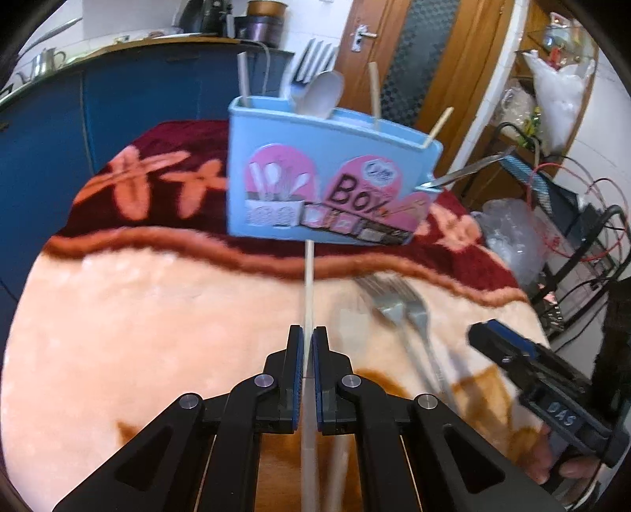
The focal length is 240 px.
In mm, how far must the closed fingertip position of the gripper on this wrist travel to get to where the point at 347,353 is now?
32

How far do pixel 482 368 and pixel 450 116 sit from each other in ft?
4.722

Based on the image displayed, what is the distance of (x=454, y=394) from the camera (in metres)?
0.139

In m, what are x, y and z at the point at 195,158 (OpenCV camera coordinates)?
(-0.148, -0.144, 0.265)

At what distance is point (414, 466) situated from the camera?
2.07 inches

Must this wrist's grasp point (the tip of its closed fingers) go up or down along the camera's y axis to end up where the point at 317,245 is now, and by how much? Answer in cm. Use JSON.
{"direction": "up", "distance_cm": 5.6}

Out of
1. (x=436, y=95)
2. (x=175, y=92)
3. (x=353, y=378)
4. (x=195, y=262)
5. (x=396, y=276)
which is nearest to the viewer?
(x=353, y=378)

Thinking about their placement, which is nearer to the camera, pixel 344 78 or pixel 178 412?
pixel 178 412

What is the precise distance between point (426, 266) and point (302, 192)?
14.2cm

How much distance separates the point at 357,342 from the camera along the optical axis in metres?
0.151

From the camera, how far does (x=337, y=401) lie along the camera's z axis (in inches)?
2.89

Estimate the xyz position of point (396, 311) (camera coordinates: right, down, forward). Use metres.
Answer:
(0.062, 0.030, 0.166)

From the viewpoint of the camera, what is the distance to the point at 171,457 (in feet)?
0.133

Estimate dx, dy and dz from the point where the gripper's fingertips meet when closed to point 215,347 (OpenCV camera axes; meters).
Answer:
(-0.055, 0.011, 0.000)

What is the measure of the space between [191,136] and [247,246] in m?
0.265

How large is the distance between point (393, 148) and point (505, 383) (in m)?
0.223

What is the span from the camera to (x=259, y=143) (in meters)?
0.140

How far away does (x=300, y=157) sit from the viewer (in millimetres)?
151

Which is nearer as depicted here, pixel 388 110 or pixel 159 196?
pixel 159 196

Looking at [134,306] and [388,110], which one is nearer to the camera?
[134,306]

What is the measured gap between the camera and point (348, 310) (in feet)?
0.535

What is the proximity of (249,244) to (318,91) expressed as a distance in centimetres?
13.8

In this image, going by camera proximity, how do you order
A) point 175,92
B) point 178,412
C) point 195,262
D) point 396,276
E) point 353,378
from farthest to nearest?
1. point 175,92
2. point 396,276
3. point 195,262
4. point 353,378
5. point 178,412

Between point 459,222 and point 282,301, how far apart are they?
0.999ft

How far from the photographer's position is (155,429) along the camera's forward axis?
0.162 ft

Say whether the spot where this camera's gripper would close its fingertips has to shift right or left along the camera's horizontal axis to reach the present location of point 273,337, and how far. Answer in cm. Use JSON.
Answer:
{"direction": "left", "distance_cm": 2.2}

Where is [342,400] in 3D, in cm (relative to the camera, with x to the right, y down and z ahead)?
(1.1, 4.4, 7.4)
